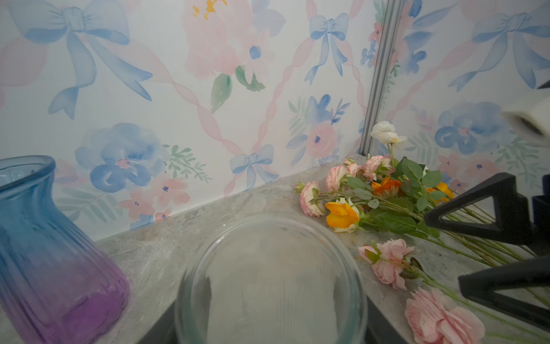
The distance from the camera to the spot at (178,240) is 40.9 cm.
The distance from the camera to the spot at (329,103) is 64.3 cm.
The distance from the camera to the spot at (286,72) is 52.9 cm.
The distance from the camera to the spot at (494,12) is 45.5 cm.
